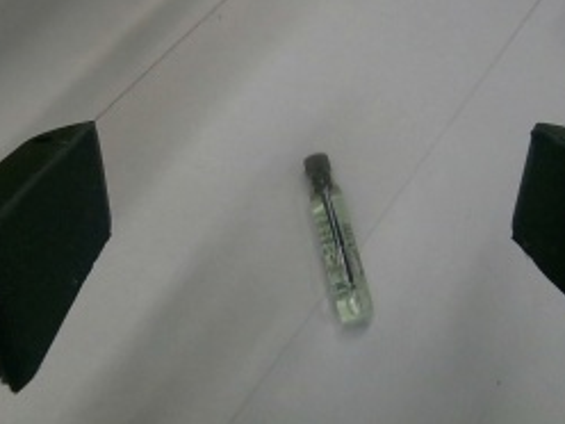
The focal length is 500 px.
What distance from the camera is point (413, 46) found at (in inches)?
7.21

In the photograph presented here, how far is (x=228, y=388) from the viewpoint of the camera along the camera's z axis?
5.52 inches

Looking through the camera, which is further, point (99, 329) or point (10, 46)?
point (10, 46)

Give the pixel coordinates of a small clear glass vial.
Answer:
(336, 254)

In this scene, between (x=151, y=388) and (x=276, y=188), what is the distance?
0.229ft

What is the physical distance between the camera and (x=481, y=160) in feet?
0.56

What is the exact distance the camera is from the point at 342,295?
0.483ft

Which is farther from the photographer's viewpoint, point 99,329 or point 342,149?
point 342,149

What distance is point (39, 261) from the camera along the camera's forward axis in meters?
0.08

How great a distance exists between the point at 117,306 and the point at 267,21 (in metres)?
0.11

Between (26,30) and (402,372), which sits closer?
(402,372)

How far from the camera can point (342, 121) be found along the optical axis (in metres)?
0.17

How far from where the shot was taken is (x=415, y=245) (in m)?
0.16

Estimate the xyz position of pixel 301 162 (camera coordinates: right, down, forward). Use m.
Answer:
(0.006, -0.016, 0.164)

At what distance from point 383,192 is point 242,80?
0.06 metres

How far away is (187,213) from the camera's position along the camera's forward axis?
0.15m

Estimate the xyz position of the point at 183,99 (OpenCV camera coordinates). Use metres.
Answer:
(-0.034, -0.038, 0.166)

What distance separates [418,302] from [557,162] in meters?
0.07
